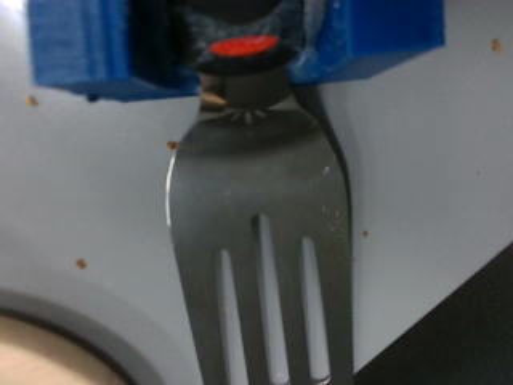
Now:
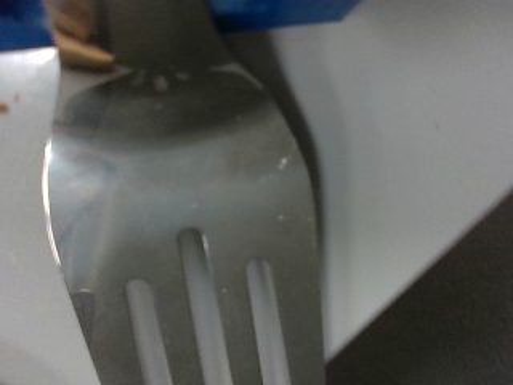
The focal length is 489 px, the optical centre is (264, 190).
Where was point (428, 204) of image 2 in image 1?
[470, 229]
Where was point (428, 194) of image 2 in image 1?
[471, 221]
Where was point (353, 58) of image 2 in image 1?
[423, 120]
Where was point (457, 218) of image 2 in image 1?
[492, 241]
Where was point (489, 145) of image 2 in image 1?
out of view
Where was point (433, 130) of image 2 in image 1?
[478, 174]
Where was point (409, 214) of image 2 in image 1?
[455, 235]
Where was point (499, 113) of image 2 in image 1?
out of view
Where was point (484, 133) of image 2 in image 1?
out of view
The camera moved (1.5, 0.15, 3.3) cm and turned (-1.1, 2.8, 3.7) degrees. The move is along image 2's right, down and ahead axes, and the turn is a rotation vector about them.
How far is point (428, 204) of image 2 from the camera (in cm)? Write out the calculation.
Same point in image 1: (470, 229)
Lens distortion: small
Corrected for the turn = (470, 229) rotated by (1.1, -2.8, -3.7) degrees = (444, 207)
Shift in x = 444 - 428 = 16 px
Pixels from centre = 444 - 264 = 180 px
Depth = (focal length × move right - pixels from centre × move ahead) / shift = (489 × 1.5 - 180 × 3.3) / 16 = (733.5 - 594) / 16 = 139.5 / 16 = 8.7 cm
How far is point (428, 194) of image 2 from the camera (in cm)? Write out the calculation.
Same point in image 1: (471, 221)
Lens distortion: small
Corrected for the turn = (471, 221) rotated by (1.1, -2.8, -3.7) degrees = (444, 199)
Shift in x = 444 - 428 = 16 px
Pixels from centre = 444 - 264 = 180 px
Depth = (focal length × move right - pixels from centre × move ahead) / shift = (489 × 1.5 - 180 × 3.3) / 16 = (733.5 - 594) / 16 = 139.5 / 16 = 8.7 cm
